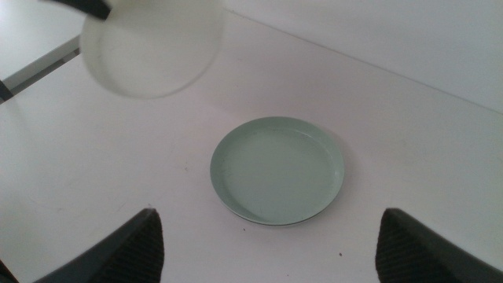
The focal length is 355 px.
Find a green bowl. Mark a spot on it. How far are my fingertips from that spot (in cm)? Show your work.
Where the fingertips would meet: pixel (271, 235), depth: about 11.9 cm
Green bowl: pixel (277, 170), depth: about 51.5 cm
Ahead = object depth - fingertip depth = 51.5 - 11.9 = 39.6 cm
Right of the fingertips: about 3.0 cm
Down from the fingertips: about 1.2 cm
Distance = sqrt(ahead^2 + right^2 + down^2) = sqrt(39.6^2 + 3.0^2 + 1.2^2) = 39.7 cm
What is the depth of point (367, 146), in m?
0.532
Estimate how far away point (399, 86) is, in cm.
60.1
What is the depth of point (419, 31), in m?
0.547
